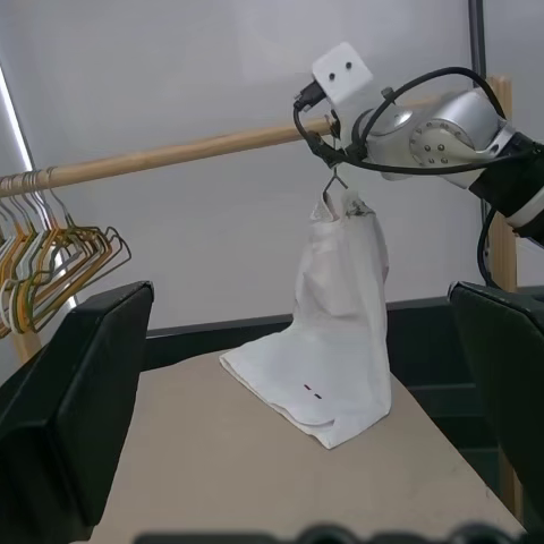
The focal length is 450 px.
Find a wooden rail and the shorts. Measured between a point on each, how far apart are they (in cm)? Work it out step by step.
Wooden rail: pixel (178, 152), depth ≈ 65.4 cm
Shorts: pixel (332, 328), depth ≈ 63.9 cm
Gap in the image plane ≈ 33.9 cm
Depth gap = 65.4 − 63.9 = 1.5 cm
Total distance = √(gap in the image plane² + depth gap²) = √(33.9² + 1.5²) = 33.9 cm
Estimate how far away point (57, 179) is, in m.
0.63
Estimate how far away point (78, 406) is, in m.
0.06
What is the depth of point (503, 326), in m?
0.08
